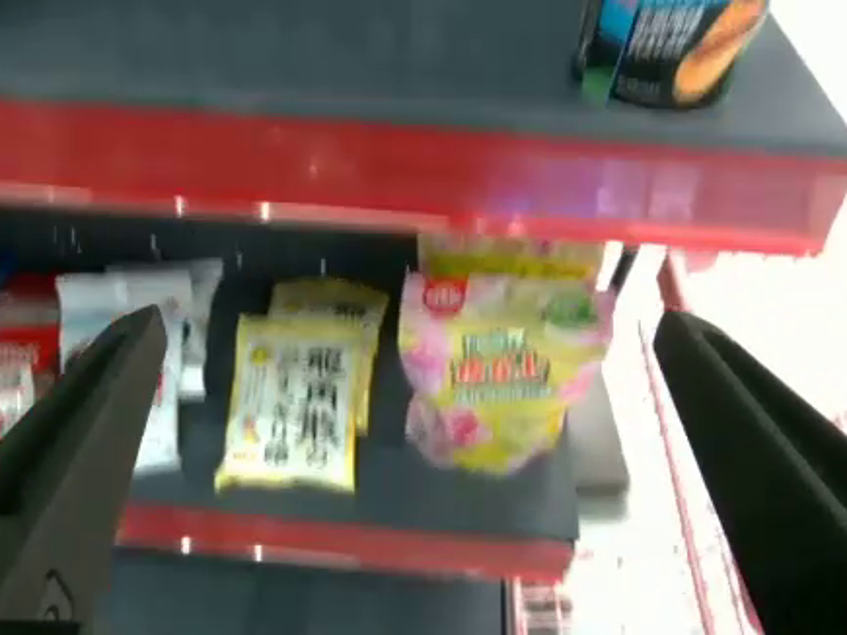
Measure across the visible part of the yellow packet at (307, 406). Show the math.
Real size: about 12.1 cm
Opposite edges: (231, 400), (351, 410)
Size in pixels = sqrt((351 - 231)^2 + (410 - 400)^2) = 120 px
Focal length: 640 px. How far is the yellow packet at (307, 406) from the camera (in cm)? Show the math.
Distance from the camera = focal length * real size / size in pixels = 640 * 12.1 / 120 = 64.5 cm
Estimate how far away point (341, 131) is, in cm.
25.5
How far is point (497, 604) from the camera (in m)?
0.94
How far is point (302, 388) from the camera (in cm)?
64.4
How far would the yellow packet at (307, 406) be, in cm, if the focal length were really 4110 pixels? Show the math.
Distance from the camera = focal length * real size / size in pixels = 4110 * 12.1 / 120 = 414.4 cm
